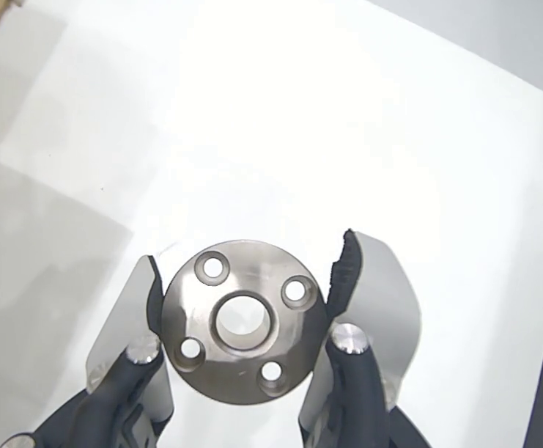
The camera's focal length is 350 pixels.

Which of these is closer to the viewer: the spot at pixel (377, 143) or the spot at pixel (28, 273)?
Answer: That would be the spot at pixel (28, 273).
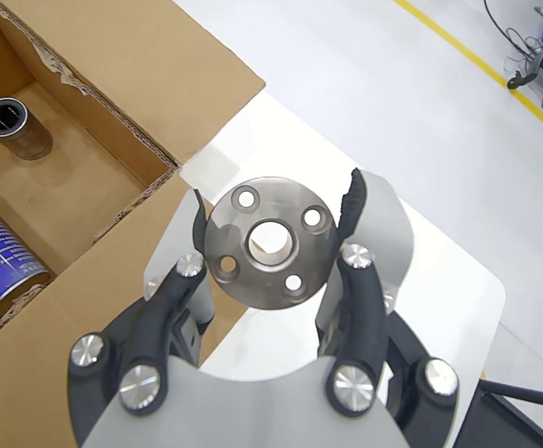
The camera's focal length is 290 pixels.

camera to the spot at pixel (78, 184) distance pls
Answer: 358 millimeters, roughly.
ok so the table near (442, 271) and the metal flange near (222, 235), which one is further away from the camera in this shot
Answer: Looks like the table.
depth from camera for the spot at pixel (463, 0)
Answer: 1843 millimeters, roughly.
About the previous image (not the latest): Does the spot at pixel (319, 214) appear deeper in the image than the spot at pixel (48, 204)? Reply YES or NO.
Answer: YES
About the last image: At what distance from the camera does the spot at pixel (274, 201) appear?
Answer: About 121 millimeters from the camera.
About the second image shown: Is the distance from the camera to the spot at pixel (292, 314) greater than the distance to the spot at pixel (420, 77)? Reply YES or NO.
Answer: NO
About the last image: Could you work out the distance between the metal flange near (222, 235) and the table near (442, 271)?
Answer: Approximately 475 millimeters.
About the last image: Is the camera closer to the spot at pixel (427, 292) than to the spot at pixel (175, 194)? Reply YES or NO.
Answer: NO
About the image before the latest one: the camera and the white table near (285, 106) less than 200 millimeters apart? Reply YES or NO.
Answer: NO
